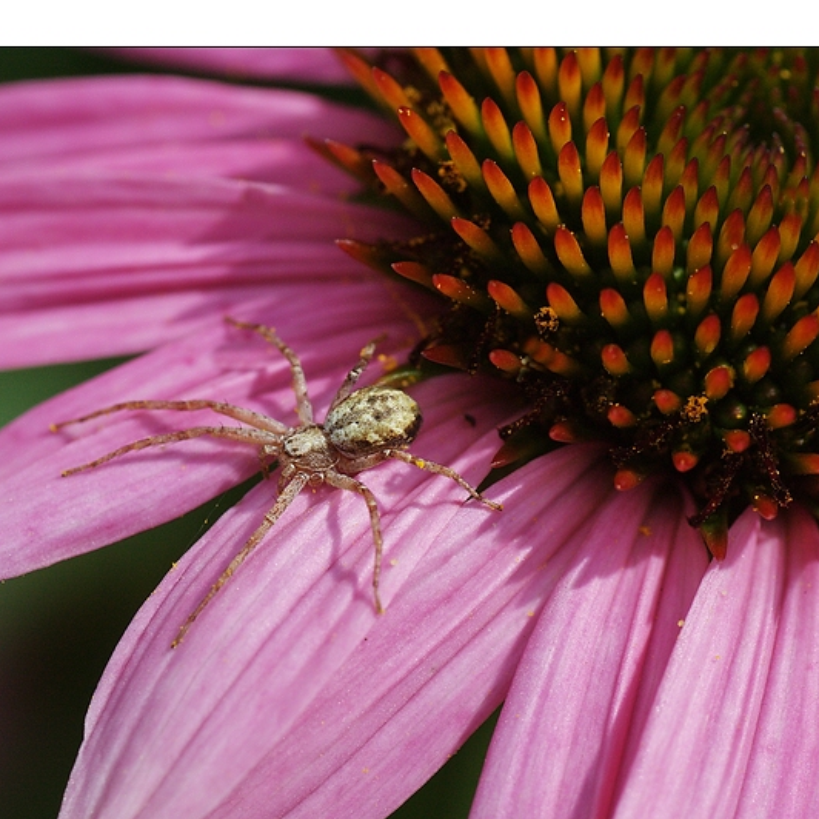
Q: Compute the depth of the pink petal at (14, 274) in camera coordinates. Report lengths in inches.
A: approx. 2.9 inches
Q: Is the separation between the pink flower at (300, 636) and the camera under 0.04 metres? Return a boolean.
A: false
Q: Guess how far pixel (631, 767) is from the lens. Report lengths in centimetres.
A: approx. 5.9 centimetres
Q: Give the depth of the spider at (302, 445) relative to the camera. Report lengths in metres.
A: approx. 0.065 metres
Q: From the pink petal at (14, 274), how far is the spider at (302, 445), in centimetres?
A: approx. 1.7 centimetres
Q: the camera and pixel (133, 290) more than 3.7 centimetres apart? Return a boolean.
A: true
